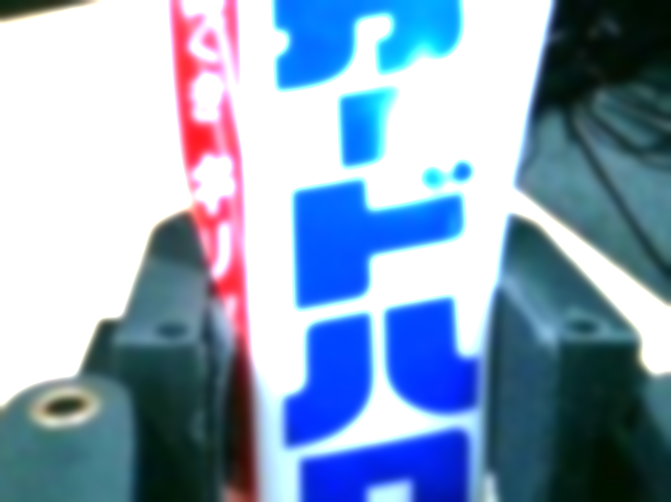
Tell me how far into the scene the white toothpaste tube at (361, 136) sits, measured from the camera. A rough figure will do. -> 8 centimeters
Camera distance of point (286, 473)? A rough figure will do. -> 9 centimeters
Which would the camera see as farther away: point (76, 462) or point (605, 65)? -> Point (605, 65)
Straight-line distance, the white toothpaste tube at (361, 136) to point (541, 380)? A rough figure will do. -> 3 centimeters
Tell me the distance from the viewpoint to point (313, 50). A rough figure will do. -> 8 centimeters
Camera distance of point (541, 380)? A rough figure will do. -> 8 centimeters
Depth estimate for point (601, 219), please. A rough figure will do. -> 163 centimeters
